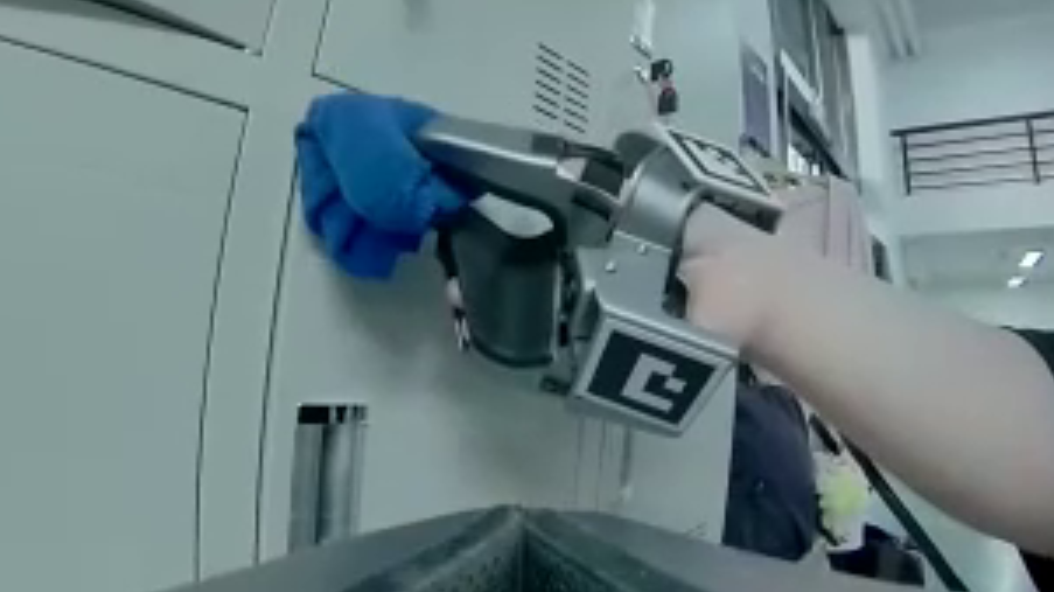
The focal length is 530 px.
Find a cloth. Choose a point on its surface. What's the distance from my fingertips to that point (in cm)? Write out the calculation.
Where the fingertips would meet: at (553, 501), depth ≈ 11.0 cm
Cloth: at (365, 176), depth ≈ 22.6 cm
Ahead = object depth − fingertip depth = 22.6 − 11.0 = 11.6 cm
Right of the fingertips ≈ -7.4 cm
Down from the fingertips ≈ -9.0 cm
Distance = √(ahead² + right² + down²) = √(11.6² + (-7.4)² + (-9.0)²) = 16.4 cm
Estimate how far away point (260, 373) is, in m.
0.251
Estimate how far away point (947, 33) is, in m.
4.434
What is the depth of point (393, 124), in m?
0.243
